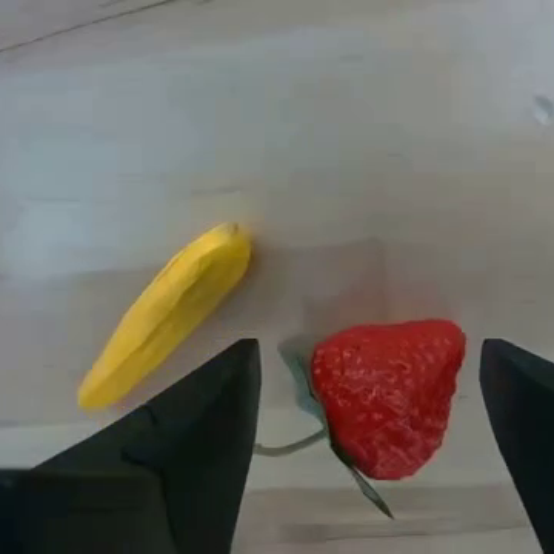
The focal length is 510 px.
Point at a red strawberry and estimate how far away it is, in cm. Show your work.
Pixel: (388, 394)
Opposite edges: (330, 442), (466, 348)
Apparent size = sqrt((466 - 330)^2 + (442 - 348)^2) = 165 px
Actual size: about 3.5 cm
Distance = focal length * actual size / apparent size = 510 * 3.5 / 165 = 10.8 cm
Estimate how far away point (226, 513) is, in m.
0.079
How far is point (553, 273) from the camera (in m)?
0.111
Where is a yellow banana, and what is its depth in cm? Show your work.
Pixel: (166, 314)
Opposite edges: (138, 295), (185, 338)
Apparent size = sqrt((185 - 138)^2 + (338 - 295)^2) = 64 px
Actual size: about 1.4 cm
Distance = focal length * actual size / apparent size = 510 * 1.4 / 64 = 11.2 cm
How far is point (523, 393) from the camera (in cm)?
9.0
